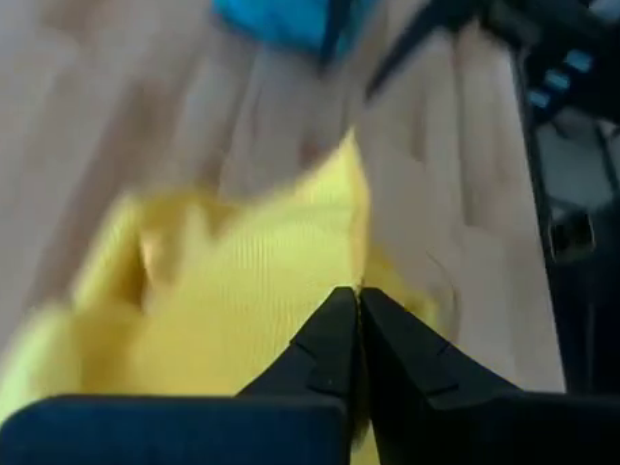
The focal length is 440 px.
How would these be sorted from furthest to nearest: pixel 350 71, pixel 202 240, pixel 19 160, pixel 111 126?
pixel 350 71 > pixel 111 126 > pixel 19 160 > pixel 202 240

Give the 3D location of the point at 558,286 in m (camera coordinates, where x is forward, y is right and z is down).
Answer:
(0.406, 0.234, 0.051)

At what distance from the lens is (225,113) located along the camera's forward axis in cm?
36.5

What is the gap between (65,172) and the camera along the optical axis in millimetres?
294

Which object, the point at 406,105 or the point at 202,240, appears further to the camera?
the point at 406,105

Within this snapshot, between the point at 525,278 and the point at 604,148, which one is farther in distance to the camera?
the point at 604,148

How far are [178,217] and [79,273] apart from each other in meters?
0.097

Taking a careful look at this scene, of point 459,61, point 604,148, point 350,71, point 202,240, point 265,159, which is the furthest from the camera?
point 604,148

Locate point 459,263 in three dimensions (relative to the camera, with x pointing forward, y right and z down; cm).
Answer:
(38.3, 13.1, 2.7)

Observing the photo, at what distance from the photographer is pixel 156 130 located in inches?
13.11

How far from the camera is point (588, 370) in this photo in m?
0.378

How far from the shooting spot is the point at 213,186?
0.329 m

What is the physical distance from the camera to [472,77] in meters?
0.523

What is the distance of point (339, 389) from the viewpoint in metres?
0.060

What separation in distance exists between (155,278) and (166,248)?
0.015 metres

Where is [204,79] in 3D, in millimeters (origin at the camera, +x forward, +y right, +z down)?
(372, -89, -129)

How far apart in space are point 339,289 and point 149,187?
24.3 centimetres

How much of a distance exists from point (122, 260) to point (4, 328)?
0.291 feet

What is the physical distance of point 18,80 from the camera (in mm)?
310

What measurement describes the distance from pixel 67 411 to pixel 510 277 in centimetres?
41.7

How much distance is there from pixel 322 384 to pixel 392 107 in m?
0.419

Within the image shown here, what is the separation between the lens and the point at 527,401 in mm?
36
